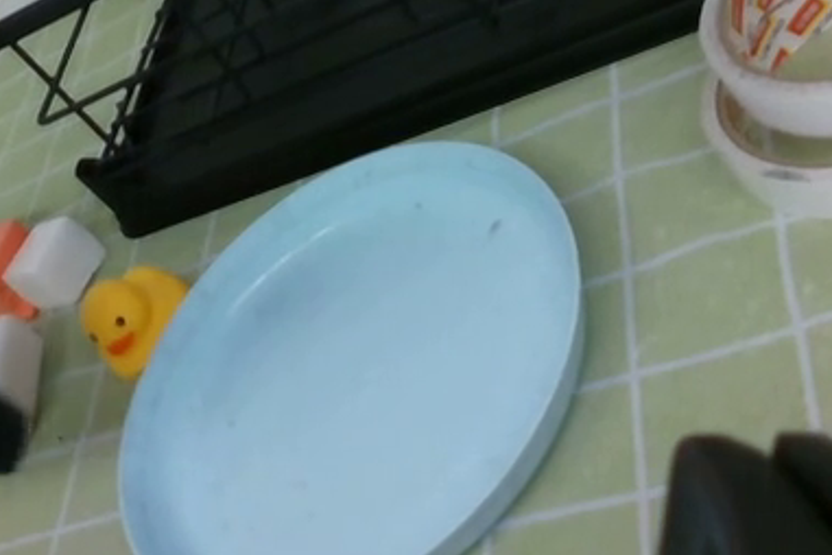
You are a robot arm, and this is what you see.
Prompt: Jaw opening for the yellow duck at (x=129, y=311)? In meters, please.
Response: Approximately 0.04 meters.

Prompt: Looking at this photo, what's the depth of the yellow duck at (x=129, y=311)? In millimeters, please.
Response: The camera is 535 millimeters from the yellow duck at (x=129, y=311).

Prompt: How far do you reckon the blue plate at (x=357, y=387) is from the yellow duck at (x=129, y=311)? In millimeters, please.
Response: I get 109 millimeters.

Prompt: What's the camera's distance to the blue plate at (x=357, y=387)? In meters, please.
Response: Around 0.47 meters.

